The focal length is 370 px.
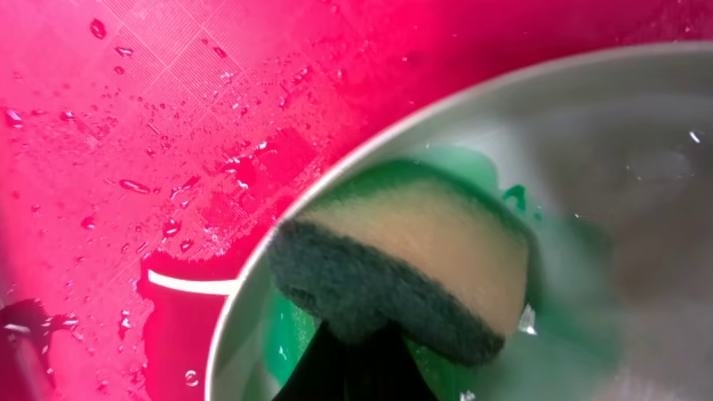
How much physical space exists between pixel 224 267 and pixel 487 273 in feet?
0.223

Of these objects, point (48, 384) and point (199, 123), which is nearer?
point (199, 123)

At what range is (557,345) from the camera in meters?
0.101

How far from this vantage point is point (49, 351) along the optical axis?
0.114m

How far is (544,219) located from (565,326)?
33 mm

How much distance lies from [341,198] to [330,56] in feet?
0.103

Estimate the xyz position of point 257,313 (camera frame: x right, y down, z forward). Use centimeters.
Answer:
(-2.7, 3.1, 10.3)

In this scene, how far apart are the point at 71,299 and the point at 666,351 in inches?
6.57

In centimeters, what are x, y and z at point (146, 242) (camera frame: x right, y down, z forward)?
(-5.6, 1.1, 9.9)

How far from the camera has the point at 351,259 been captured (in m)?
0.082

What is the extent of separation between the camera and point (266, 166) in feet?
0.296

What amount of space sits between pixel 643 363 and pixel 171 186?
0.135 metres

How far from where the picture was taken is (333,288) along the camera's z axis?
0.083 m

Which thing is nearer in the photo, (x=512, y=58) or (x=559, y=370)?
(x=512, y=58)

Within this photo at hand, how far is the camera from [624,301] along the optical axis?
0.311ft

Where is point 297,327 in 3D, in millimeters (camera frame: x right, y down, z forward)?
(-16, 34, 100)

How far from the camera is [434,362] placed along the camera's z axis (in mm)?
96

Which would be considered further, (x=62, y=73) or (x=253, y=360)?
(x=253, y=360)

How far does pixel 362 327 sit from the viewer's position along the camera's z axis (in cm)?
8.1

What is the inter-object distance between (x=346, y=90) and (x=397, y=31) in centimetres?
1.6

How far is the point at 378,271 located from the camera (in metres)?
0.081
